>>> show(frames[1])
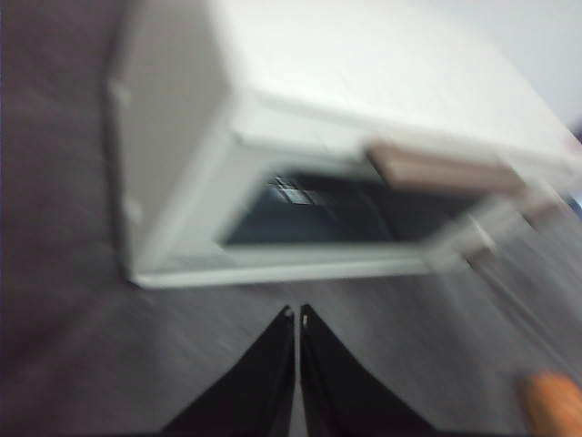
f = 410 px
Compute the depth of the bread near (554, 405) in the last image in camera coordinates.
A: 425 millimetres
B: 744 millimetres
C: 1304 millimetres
A: 425 millimetres
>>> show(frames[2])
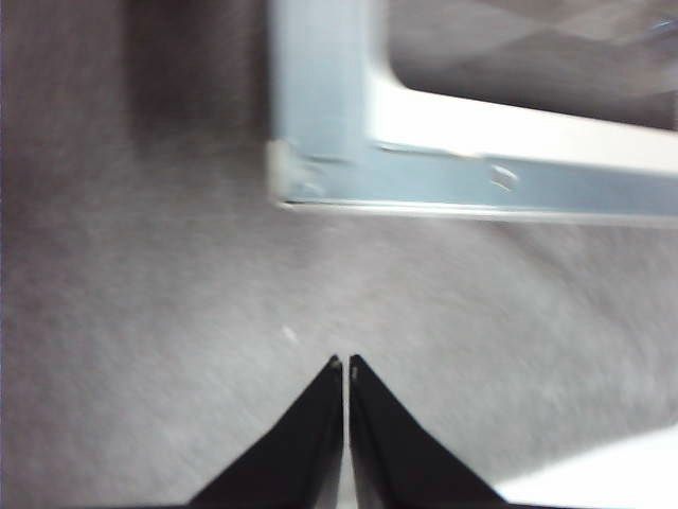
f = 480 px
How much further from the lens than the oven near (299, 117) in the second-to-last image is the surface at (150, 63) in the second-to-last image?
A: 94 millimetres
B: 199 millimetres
A: 94 millimetres
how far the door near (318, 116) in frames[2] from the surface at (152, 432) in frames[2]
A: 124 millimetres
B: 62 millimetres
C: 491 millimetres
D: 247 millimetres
A: 124 millimetres
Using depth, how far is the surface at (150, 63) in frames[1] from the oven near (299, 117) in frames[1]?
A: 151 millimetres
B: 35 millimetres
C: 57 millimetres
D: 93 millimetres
A: 151 millimetres
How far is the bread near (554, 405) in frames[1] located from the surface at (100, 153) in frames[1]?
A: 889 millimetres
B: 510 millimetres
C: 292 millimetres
B: 510 millimetres
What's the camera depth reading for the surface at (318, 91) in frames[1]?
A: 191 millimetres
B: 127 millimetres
A: 191 millimetres
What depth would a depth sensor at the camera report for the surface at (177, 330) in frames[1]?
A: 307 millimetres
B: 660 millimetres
A: 307 millimetres
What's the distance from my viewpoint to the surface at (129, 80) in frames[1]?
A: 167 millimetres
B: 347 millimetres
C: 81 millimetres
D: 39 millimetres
B: 347 millimetres
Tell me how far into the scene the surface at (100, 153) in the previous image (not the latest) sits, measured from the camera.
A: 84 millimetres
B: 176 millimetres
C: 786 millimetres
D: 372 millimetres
D: 372 millimetres
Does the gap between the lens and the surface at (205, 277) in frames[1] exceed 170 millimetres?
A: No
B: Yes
B: Yes
